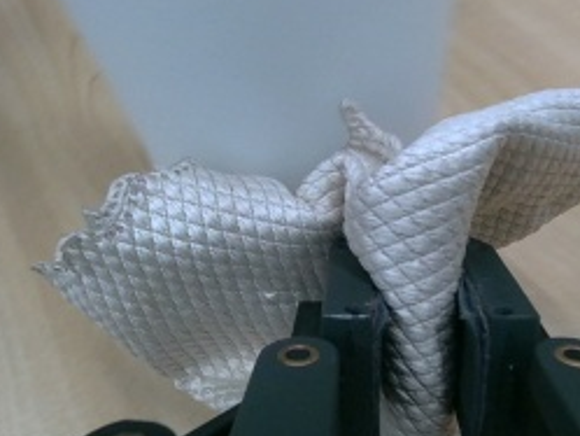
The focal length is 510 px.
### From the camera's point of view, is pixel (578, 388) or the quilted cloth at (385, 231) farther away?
quilted cloth at (385, 231)

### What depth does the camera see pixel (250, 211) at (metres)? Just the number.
0.098

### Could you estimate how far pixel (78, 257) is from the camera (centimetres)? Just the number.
10.1

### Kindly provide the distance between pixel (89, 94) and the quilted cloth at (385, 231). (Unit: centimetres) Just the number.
17.8

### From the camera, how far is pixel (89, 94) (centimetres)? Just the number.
22.1

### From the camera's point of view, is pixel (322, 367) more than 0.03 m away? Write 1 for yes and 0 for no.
1

